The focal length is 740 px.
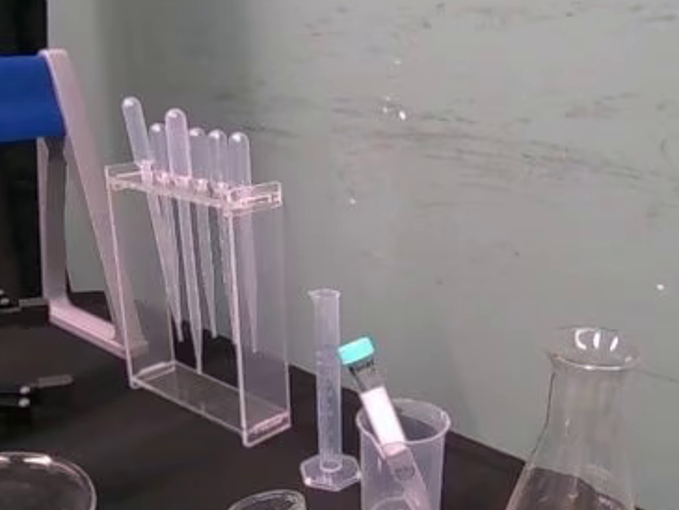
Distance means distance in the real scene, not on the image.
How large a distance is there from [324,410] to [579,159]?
15.80 inches

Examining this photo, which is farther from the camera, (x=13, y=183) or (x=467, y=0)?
(x=13, y=183)

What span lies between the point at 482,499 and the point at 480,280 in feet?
1.338

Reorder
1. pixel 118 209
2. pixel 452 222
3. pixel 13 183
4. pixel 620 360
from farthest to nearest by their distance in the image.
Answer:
pixel 13 183 → pixel 452 222 → pixel 118 209 → pixel 620 360

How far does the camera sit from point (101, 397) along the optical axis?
0.627 metres

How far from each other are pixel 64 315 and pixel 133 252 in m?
0.217

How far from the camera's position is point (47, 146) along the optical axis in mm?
709

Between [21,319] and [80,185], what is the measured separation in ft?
0.784

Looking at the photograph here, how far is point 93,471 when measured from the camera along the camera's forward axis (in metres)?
0.511

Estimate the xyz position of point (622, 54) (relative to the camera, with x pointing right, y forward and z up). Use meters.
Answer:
(0.256, 0.686, 0.179)

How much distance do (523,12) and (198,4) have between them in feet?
1.850

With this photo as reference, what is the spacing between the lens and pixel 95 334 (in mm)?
745

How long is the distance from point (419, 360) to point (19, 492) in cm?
69.0

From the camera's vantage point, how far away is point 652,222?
0.691 metres

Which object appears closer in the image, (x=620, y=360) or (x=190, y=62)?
(x=620, y=360)

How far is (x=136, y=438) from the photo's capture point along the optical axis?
1.830 feet

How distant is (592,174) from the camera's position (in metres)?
0.727

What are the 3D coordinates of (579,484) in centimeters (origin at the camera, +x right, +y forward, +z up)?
(11.2, 33.3, -10.8)

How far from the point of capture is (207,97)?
3.827 ft

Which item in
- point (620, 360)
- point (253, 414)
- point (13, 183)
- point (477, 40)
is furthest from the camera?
point (13, 183)

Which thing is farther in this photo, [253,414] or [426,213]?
[426,213]

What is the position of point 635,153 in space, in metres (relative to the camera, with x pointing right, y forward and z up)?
(0.274, 0.692, 0.092)

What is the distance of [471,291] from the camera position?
86.3cm
